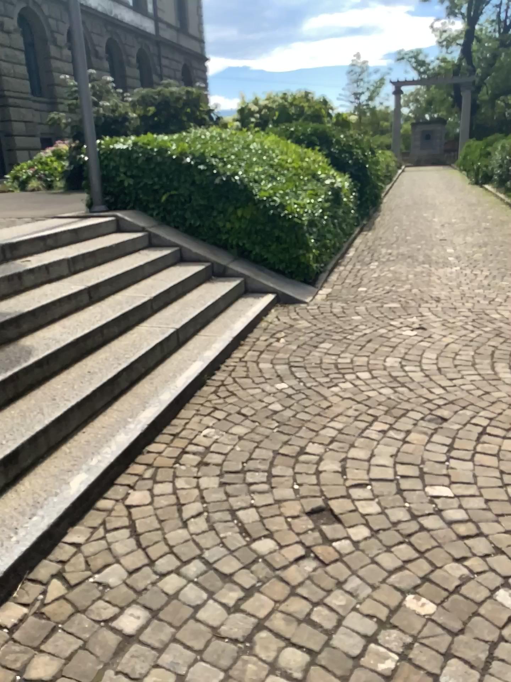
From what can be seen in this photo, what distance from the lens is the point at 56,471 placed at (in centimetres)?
249

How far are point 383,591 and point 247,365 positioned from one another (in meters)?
2.33

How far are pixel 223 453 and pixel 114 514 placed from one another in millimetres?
690

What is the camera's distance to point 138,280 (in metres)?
4.77

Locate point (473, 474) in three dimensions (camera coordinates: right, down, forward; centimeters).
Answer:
(102, 66, 260)

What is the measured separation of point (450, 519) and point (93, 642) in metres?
1.42

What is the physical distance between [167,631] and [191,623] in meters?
0.08

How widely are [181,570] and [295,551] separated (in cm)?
44

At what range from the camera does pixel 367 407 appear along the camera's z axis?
11.0 ft

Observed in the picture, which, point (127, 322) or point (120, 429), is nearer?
point (120, 429)

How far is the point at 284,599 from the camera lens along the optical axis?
1894mm

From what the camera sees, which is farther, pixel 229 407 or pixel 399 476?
pixel 229 407

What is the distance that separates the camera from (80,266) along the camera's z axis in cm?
452

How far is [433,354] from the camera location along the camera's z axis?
4.18 m

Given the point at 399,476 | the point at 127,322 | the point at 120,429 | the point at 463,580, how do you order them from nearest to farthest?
the point at 463,580
the point at 399,476
the point at 120,429
the point at 127,322

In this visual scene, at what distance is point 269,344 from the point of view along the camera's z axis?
179 inches

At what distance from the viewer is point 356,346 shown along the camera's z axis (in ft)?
14.6

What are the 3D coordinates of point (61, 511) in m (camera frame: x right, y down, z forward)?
(-0.76, 0.70, 2.20)

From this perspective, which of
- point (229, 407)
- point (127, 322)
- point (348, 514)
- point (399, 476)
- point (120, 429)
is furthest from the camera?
point (127, 322)

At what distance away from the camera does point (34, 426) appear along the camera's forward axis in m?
2.66

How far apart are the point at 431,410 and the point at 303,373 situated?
96cm

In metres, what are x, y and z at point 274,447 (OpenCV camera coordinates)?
(0.10, 0.60, 2.92)

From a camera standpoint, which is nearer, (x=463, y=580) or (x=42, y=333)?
(x=463, y=580)
